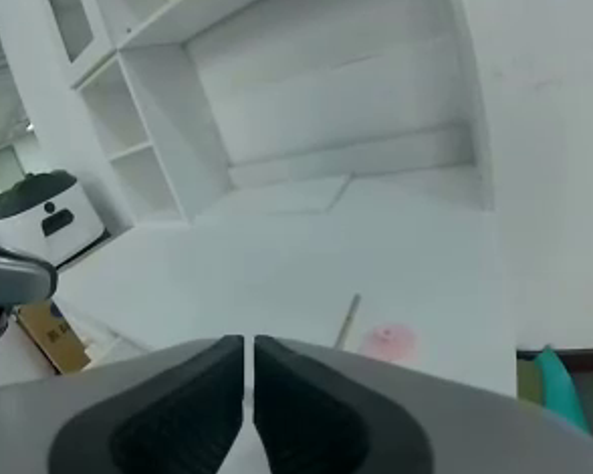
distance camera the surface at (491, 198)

18.0 inches

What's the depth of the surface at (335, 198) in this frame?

26.6 inches

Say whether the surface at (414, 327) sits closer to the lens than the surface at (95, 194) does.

yes

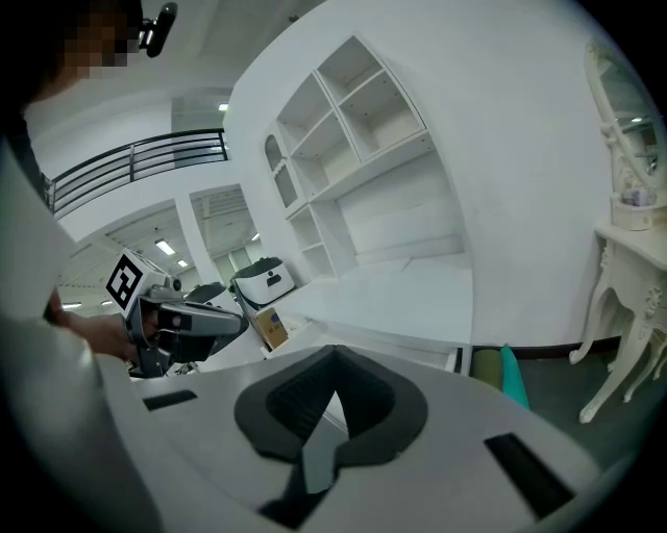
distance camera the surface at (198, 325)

5.7 inches

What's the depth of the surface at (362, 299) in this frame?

24.0 inches

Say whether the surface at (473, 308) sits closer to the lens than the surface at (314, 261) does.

yes

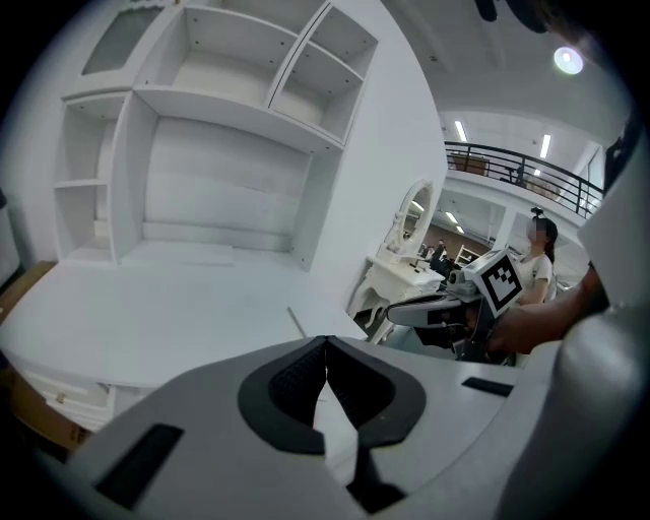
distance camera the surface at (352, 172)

32.4 inches

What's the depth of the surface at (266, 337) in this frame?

11.7 inches

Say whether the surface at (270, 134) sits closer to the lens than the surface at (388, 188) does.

yes

